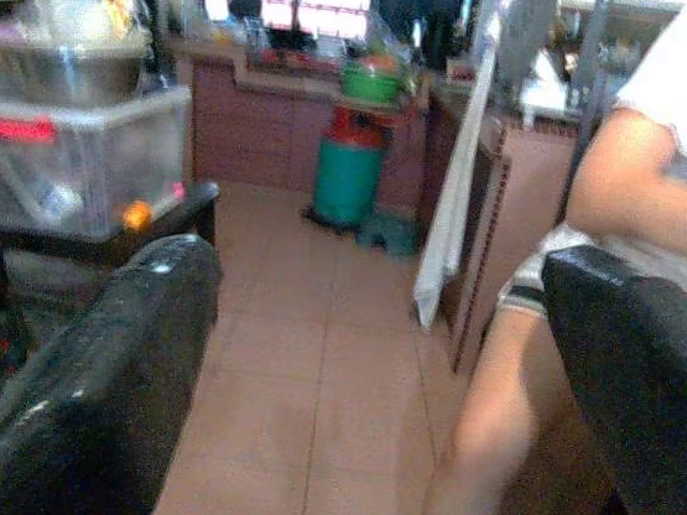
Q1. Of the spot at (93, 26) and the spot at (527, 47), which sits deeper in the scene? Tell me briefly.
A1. The spot at (527, 47).

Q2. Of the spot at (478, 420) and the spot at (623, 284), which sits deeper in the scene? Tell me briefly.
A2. The spot at (478, 420).

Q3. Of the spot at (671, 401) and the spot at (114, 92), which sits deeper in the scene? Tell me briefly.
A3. The spot at (114, 92).

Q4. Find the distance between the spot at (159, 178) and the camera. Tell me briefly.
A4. Looks like 115.6 cm.

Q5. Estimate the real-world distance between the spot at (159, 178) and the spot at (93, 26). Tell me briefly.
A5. roughly 34.6 cm

